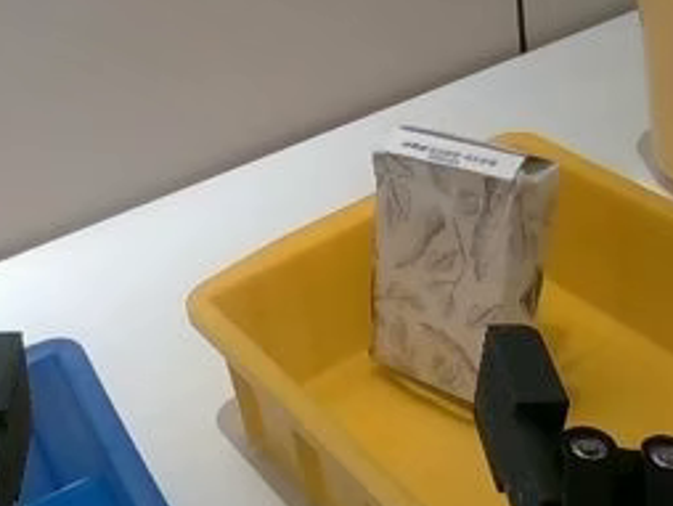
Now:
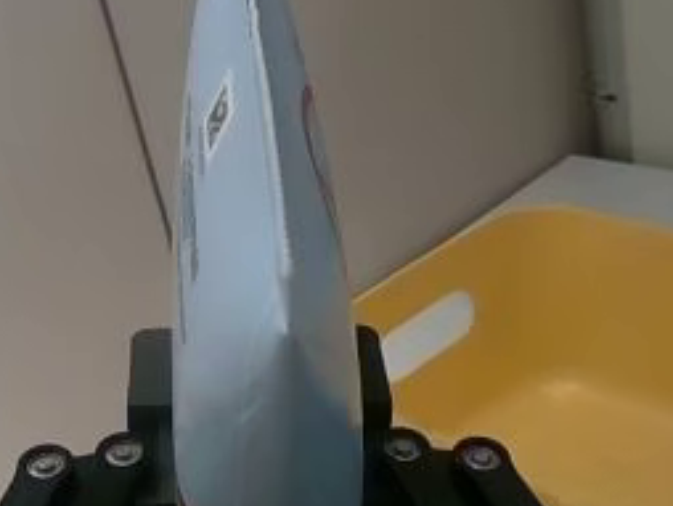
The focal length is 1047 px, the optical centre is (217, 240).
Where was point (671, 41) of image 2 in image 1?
out of view
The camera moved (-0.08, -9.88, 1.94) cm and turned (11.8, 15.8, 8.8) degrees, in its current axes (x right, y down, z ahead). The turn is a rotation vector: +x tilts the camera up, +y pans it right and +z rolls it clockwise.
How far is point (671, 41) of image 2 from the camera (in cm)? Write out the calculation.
Match in image 1: out of view, so can't triangulate
Estimated depth ≈ 80.5 cm
